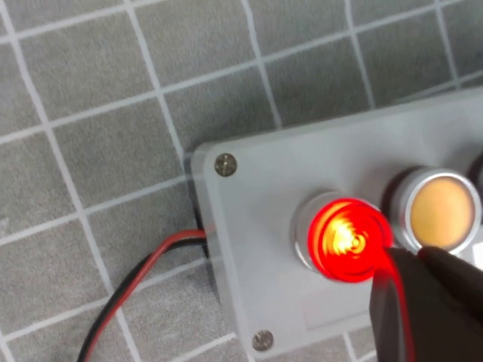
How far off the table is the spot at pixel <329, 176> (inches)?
2.6
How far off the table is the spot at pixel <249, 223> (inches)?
2.6
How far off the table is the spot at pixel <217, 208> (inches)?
2.5
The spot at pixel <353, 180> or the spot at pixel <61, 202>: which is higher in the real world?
spot at pixel <353, 180>
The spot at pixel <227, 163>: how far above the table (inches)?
2.6
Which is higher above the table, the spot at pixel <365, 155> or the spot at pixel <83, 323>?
spot at pixel <365, 155>
